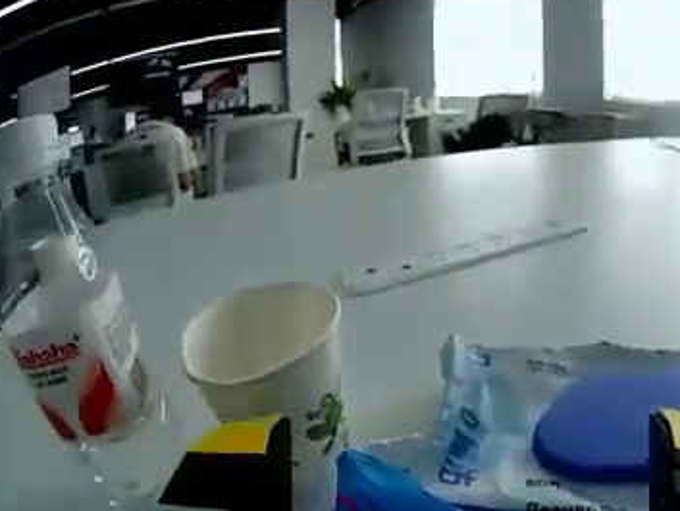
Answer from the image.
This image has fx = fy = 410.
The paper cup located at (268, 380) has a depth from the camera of 13.1 cm.
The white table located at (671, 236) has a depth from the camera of 35.5 cm.
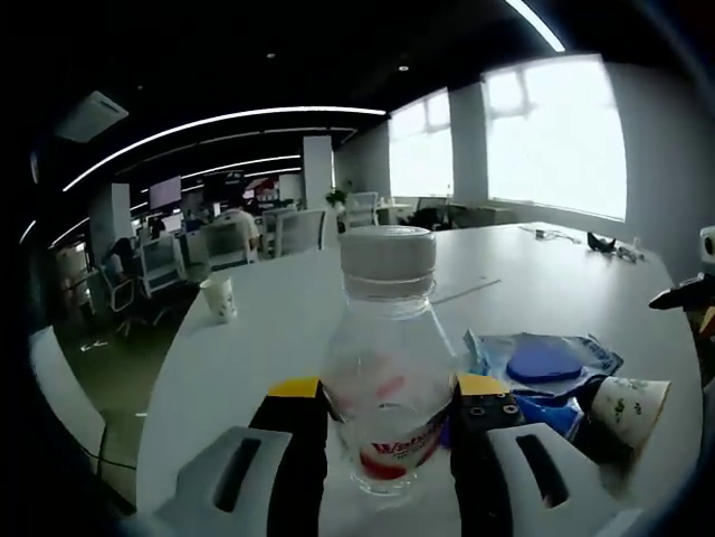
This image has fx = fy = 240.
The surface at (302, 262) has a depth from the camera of 76.8 cm.
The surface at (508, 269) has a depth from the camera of 60.6 cm.
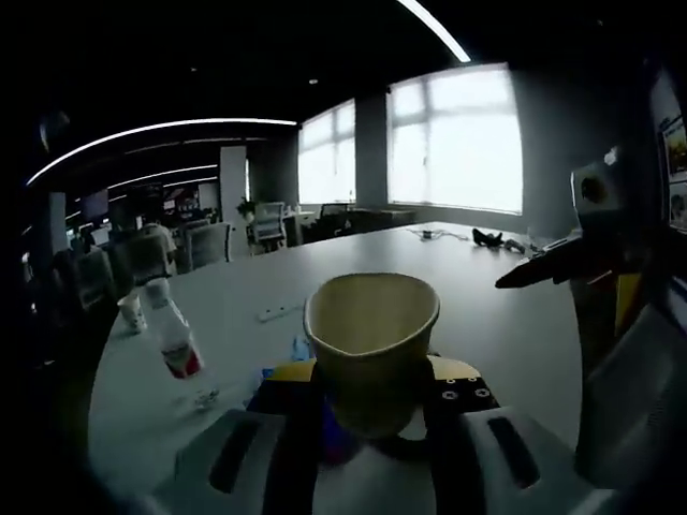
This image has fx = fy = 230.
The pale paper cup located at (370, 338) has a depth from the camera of 13.9 cm.
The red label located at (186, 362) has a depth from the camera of 18.2 cm.
